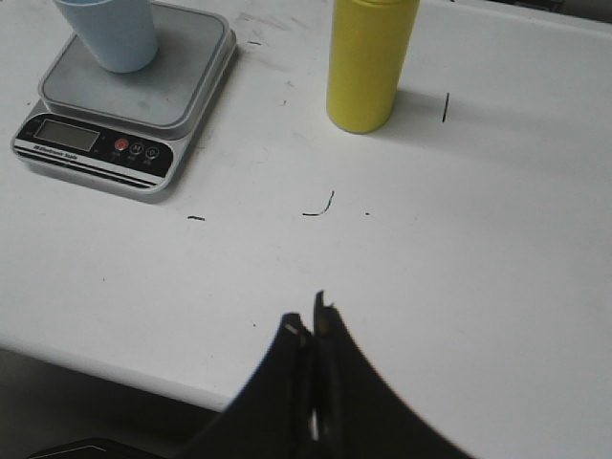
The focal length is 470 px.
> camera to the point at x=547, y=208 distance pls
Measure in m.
0.413 metres
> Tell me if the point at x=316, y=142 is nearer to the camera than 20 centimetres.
no
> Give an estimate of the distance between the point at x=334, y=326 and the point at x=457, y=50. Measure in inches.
18.6 inches
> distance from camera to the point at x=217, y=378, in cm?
34.3 centimetres
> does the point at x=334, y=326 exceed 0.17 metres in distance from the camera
no
